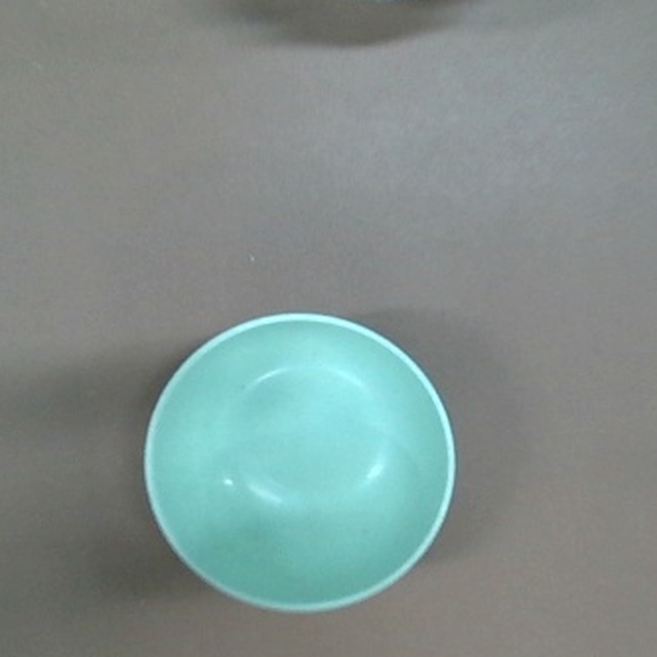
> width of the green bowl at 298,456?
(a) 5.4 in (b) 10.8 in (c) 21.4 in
a
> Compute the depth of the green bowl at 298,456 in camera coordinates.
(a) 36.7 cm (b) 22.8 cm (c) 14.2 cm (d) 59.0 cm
a
